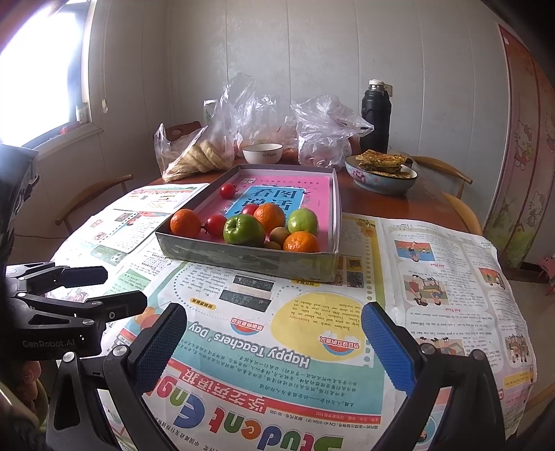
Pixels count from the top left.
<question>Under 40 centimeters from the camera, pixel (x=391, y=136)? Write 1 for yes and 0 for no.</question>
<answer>0</answer>
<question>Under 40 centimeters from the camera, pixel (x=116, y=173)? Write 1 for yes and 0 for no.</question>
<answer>0</answer>
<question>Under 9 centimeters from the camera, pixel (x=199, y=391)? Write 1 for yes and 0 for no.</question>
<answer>0</answer>
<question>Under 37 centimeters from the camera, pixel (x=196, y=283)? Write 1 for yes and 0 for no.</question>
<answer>1</answer>
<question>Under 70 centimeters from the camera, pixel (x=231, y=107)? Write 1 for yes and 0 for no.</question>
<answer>1</answer>
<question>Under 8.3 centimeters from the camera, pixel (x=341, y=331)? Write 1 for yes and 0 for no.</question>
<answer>0</answer>
